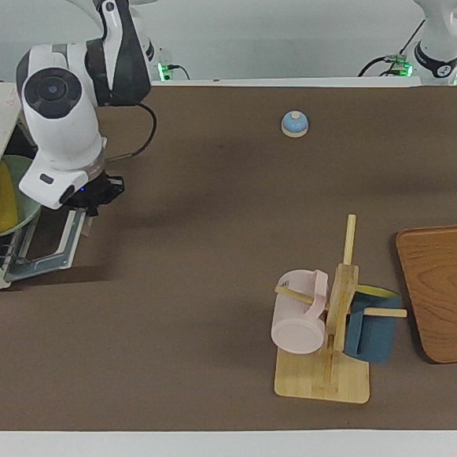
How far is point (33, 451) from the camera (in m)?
0.76
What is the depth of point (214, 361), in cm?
84.6
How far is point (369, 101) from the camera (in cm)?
122.6
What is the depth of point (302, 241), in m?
0.99
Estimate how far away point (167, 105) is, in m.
1.21
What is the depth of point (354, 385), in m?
0.82
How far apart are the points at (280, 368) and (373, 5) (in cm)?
138.5
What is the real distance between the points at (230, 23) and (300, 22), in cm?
26.4
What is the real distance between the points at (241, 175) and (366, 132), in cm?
32.2
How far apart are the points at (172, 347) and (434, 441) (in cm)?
46.4
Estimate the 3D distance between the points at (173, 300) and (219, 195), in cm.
24.8
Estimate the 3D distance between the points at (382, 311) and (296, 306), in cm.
12.1
